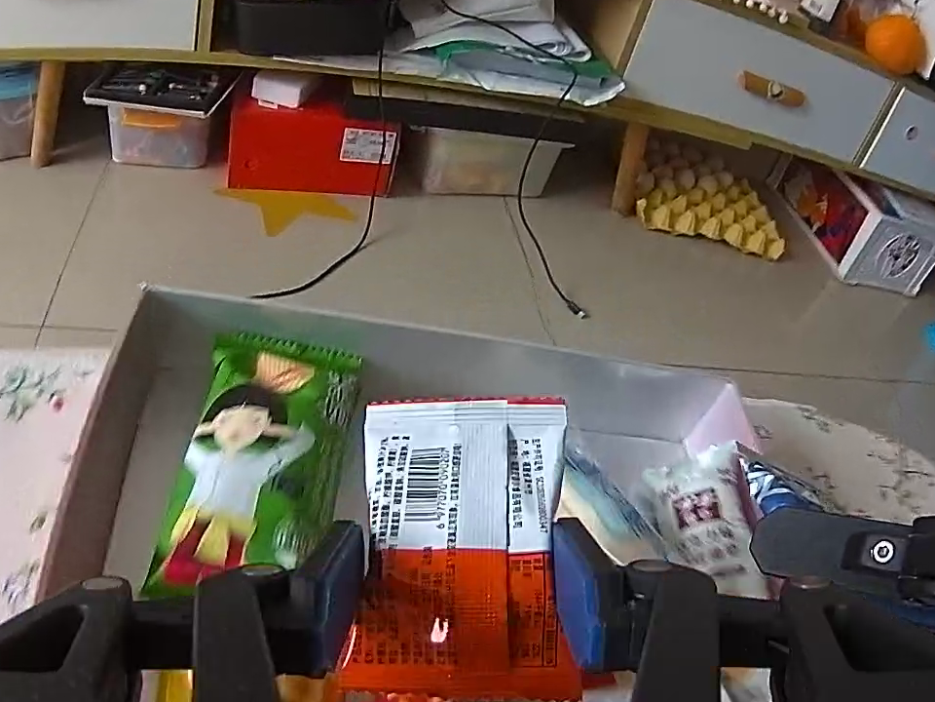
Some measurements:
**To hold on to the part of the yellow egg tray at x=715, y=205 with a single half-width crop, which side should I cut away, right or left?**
left

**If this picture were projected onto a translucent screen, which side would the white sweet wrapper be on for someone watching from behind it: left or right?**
left

